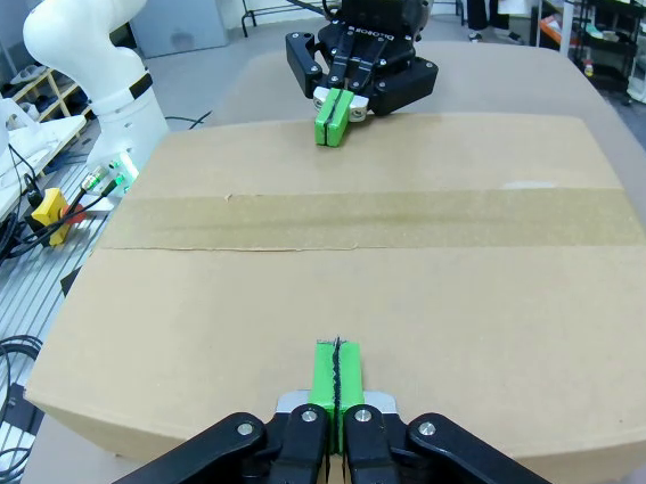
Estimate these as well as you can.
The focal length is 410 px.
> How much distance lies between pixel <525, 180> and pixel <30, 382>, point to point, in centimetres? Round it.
roughly 31 centimetres
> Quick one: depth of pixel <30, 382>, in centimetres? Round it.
roughly 18 centimetres
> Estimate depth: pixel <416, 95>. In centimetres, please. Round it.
roughly 30 centimetres
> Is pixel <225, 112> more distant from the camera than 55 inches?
no
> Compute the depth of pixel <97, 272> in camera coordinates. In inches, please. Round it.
roughly 9 inches
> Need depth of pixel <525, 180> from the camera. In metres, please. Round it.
roughly 0.23 metres
